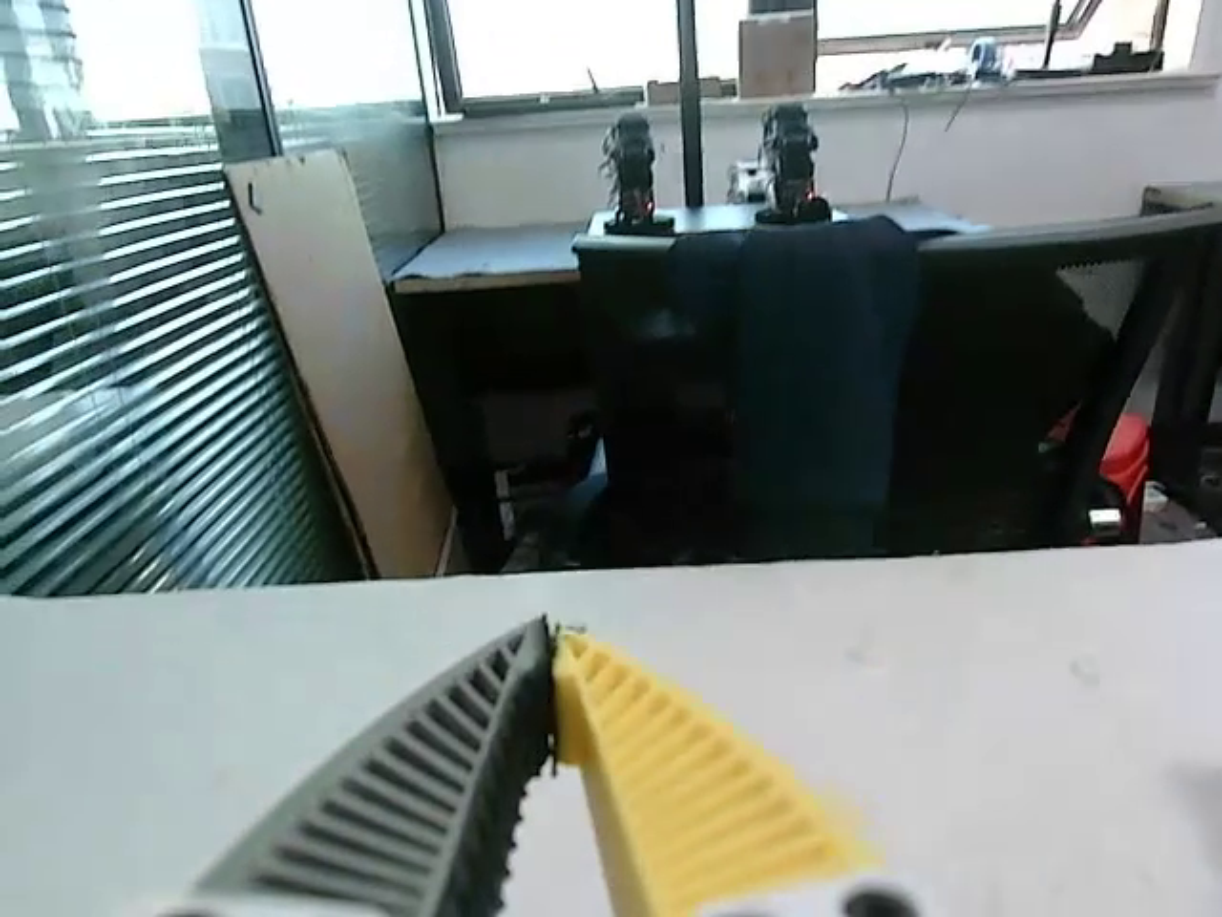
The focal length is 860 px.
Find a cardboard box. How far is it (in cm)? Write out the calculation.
Location: (774, 39)
Edges: (739, 54), (814, 54)
Apparent span = 814 - 739 = 75 px
Real span ≈ 23.9 cm
Depth = focal length * real span / apparent span = 860 * 23.9 / 75 = 274.1 cm
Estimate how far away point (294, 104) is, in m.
1.68
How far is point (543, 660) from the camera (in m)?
0.12
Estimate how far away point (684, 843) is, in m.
0.09
